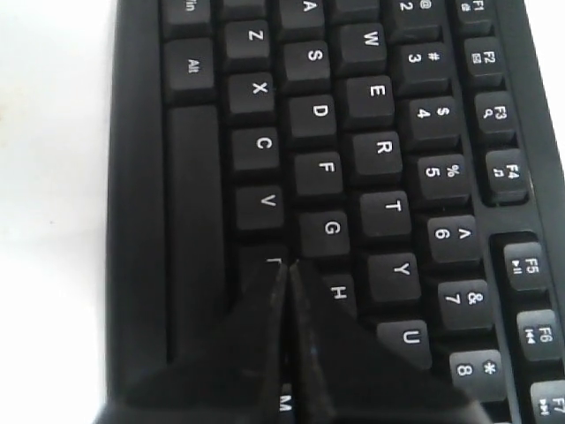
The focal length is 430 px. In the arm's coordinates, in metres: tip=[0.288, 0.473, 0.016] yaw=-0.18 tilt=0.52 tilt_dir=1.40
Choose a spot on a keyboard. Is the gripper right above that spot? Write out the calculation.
Keyboard: pixel (367, 139)
Going straight down, the gripper lands at: (286, 313)
Error right in the image ≈ 0.025 m
Error up in the image ≈ 0.054 m
Image right, in the arm's axes = (cos(yaw), sin(yaw)) = (cos(-0.18), sin(-0.18)) = (0.984, -0.179)
Image up, in the arm's axes = (-sin(yaw), cos(yaw)) = (0.179, 0.984)
Move = error right · image right + error up · image up = 0.025 · (0.984, -0.179) + 0.054 · (0.179, 0.984) = (0.034, 0.049) m
Goal = tip + move = (0.288, 0.473) + (0.034, 0.049) = (0.322, 0.522) m
Distance to move = √(0.034² + 0.049²) = 0.060 m
Lined up (within 0.02 m)? 0.060 ≥ 0.02, so no
